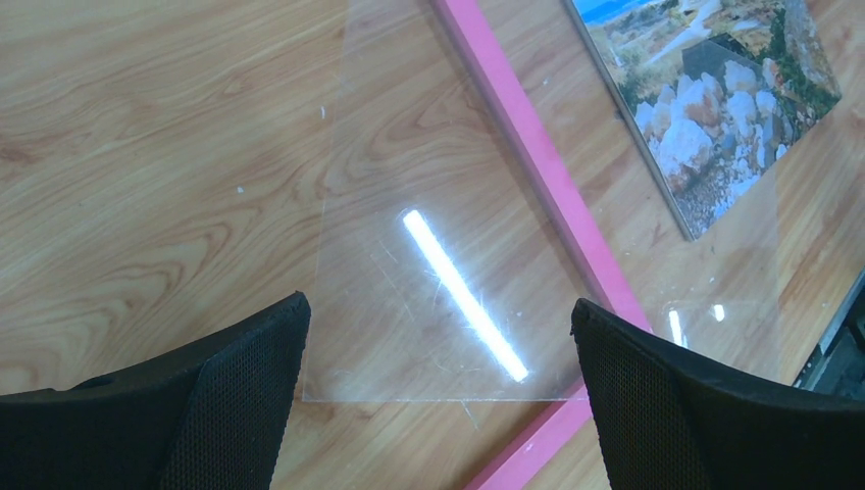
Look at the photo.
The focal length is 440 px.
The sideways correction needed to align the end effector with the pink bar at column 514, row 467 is 0.045 m right.
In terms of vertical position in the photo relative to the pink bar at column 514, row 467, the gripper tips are further up.
